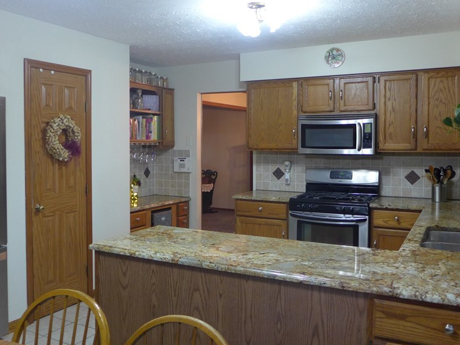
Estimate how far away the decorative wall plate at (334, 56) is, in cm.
437.8
